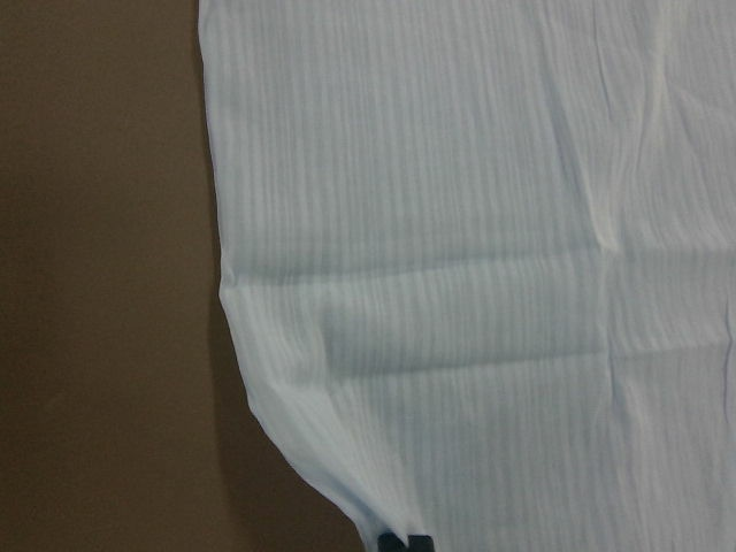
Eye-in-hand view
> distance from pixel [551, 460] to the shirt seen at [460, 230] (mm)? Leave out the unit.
95
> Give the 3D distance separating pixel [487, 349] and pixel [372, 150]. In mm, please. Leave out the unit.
92
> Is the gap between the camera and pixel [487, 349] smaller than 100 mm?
no
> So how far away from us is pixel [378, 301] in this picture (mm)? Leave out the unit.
205
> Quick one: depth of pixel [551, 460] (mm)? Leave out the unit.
204
